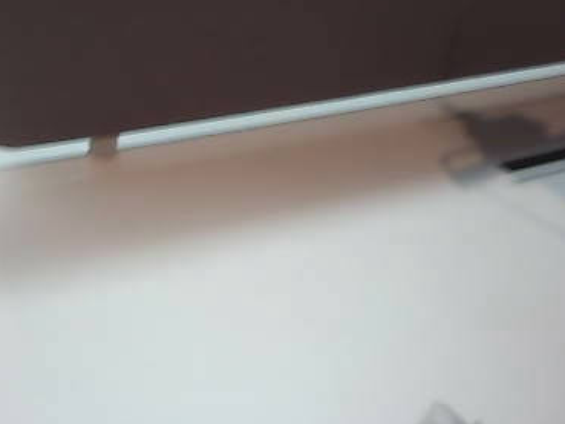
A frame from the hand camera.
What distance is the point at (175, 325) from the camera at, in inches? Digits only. 16.3
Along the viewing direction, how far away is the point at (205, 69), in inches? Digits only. 21.3
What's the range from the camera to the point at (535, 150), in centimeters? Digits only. 66.0
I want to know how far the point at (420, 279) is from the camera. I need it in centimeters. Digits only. 48.4
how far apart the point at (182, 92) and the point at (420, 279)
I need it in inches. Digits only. 9.0
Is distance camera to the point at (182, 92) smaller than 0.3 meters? No
